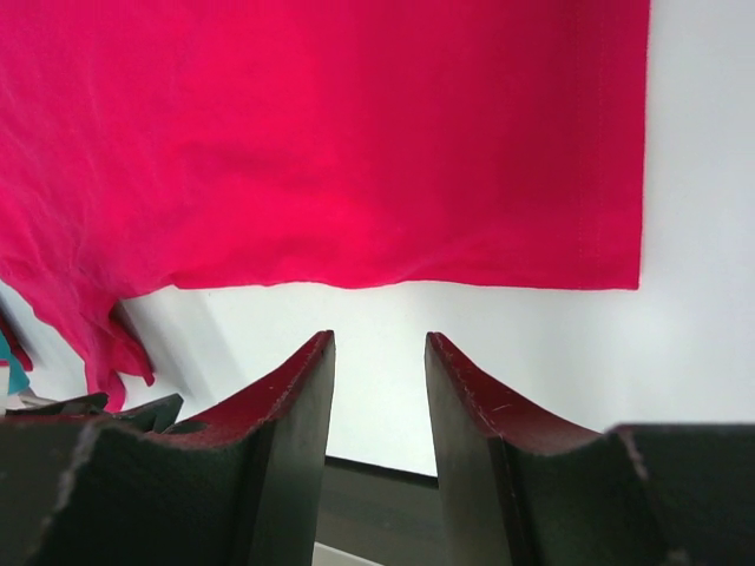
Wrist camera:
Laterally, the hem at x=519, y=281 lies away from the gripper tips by 0.061 metres right.
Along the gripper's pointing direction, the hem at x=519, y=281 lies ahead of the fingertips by 0.049 metres.
